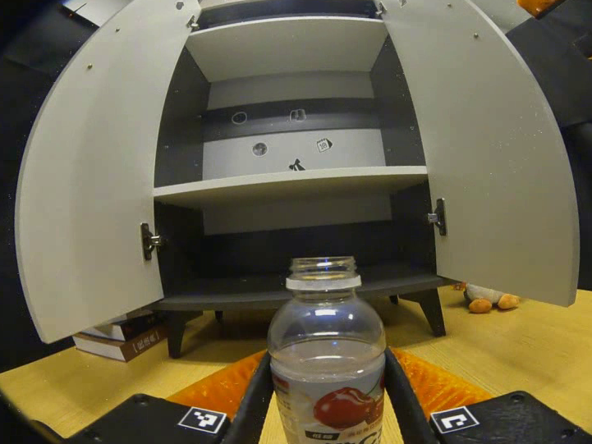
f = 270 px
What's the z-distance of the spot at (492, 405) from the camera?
~5.0 centimeters
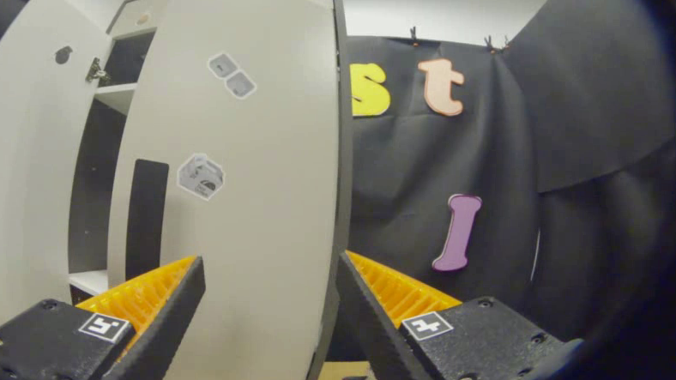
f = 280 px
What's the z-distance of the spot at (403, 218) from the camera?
~84.2 centimeters
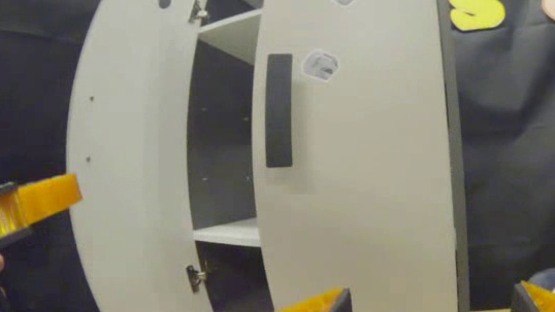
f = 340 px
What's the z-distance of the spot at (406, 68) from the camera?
~39.7 centimeters
